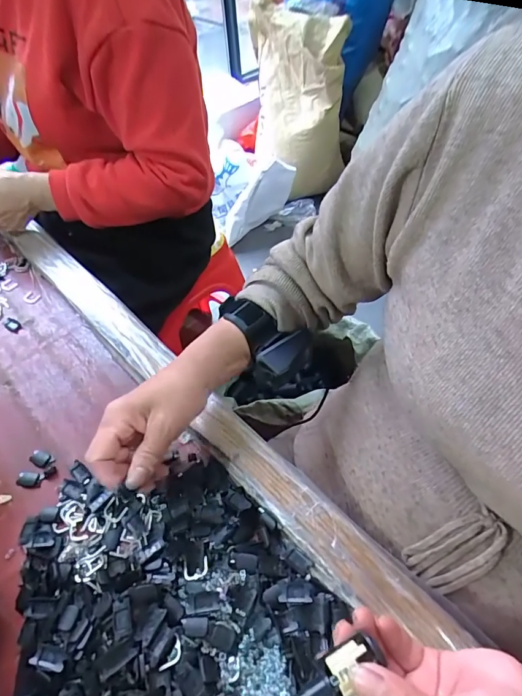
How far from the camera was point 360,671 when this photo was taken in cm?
19.9

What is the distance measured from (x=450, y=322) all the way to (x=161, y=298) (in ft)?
1.859

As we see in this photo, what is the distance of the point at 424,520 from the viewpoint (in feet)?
0.993

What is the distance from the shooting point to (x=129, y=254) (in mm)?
672

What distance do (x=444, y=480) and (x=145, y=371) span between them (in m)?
0.306

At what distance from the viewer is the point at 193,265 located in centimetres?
73.9

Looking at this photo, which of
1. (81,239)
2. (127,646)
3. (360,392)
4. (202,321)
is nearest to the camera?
(127,646)

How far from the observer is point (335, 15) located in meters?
1.346

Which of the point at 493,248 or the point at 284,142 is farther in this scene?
the point at 284,142

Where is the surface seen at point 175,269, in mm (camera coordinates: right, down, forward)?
(-149, -137, 718)

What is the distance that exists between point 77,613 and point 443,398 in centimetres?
30.1

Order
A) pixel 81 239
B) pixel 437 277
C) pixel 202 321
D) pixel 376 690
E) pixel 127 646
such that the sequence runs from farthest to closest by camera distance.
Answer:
1. pixel 202 321
2. pixel 81 239
3. pixel 127 646
4. pixel 437 277
5. pixel 376 690

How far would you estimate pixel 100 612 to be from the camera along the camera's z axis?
0.290 metres

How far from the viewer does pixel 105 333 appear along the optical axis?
47.2cm

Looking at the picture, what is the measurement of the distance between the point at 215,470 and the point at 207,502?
3.1 cm

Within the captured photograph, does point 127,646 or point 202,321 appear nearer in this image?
point 127,646

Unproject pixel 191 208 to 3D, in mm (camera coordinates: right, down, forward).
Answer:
(-103, -206, 611)

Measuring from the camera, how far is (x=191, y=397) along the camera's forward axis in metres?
0.328

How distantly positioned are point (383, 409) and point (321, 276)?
13.3 cm

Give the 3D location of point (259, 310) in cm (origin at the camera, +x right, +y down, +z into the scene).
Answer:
(-0.1, -3.4, 37.6)

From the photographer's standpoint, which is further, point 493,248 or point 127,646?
point 127,646

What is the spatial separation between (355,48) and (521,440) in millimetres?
1705

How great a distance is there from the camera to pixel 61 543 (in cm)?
33.7
